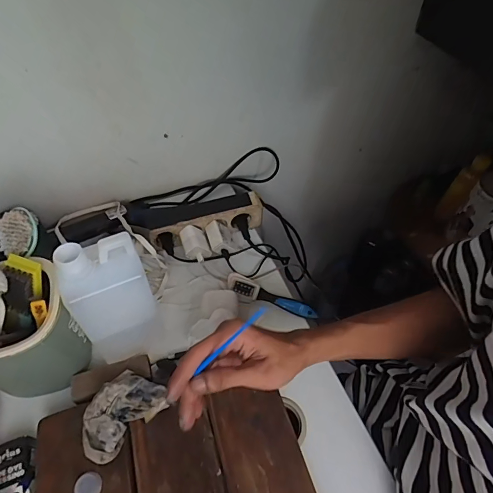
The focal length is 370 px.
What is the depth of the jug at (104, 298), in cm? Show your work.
Edges: (73, 242), (118, 362)
Real size: about 15.0 cm
Size in pixels = sqrt((118 - 73)^2 + (362 - 242)^2) = 128 px
Distance = focal length * real size / size in pixels = 370 * 15.0 / 128 = 43.4 cm
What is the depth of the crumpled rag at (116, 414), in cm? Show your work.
Edges: (85, 456), (161, 385)
Real size: about 11.8 cm
Size in pixels = sqrt((161 - 85)^2 + (456 - 385)^2) = 104 px
Distance = focal length * real size / size in pixels = 370 * 11.8 / 104 = 42.0 cm
